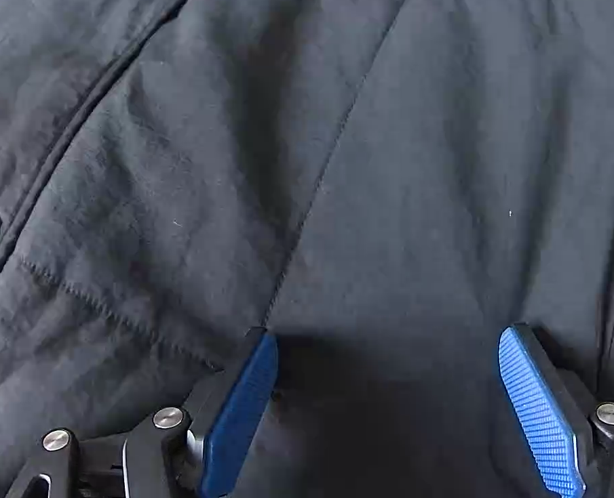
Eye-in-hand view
Is point column 275, row 394 or point column 300, row 118 the nearer one?
=> point column 275, row 394
Of point column 212, row 124 and point column 298, row 364, which is a longer way from the camera?
=> point column 212, row 124
Point column 425, row 209: less than 50 mm from camera?
=> no
what is distance of point column 456, row 269 to the camera
(in mm) Digits only.
=> 116
Depth reading at point column 215, row 301, in mm? Digits only.
=> 125
From point column 215, row 301, how far is point column 425, row 209, in mm? Digits only.
=> 69
